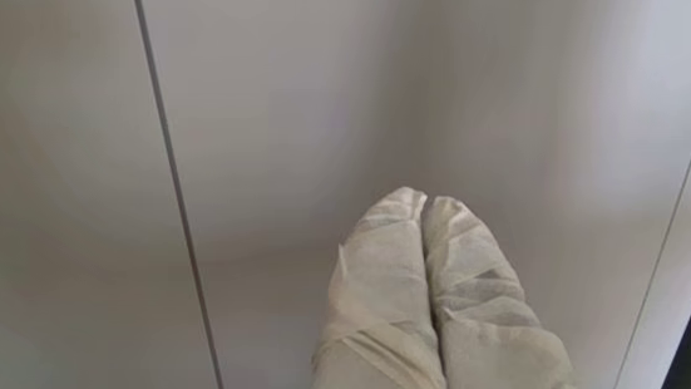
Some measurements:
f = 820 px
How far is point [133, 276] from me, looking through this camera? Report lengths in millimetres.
670 mm
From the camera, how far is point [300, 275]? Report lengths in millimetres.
713 mm
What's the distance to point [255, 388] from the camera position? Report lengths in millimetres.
802 mm
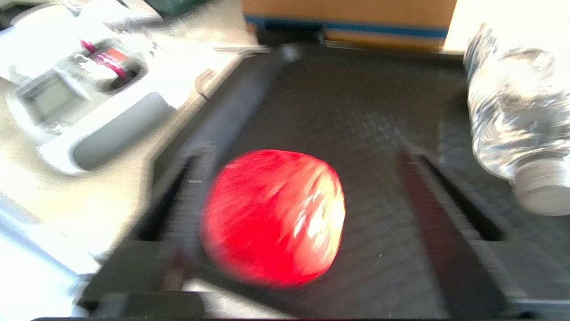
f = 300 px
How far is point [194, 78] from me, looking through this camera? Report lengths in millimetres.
409 mm
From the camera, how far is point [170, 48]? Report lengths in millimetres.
480 mm
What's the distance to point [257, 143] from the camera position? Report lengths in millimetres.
300 mm
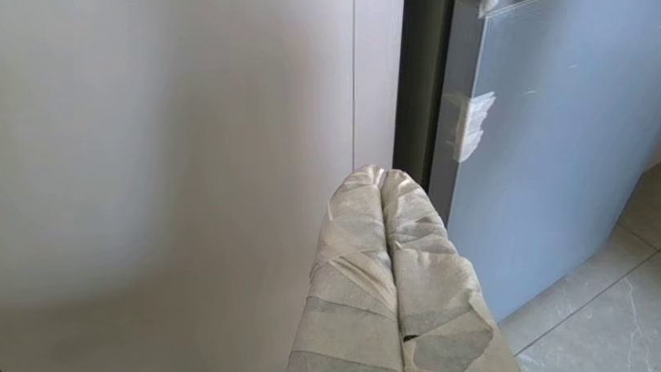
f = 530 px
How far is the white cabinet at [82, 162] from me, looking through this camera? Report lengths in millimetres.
454 mm
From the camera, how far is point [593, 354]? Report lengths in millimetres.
1104 mm
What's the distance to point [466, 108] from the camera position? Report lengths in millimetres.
607 mm
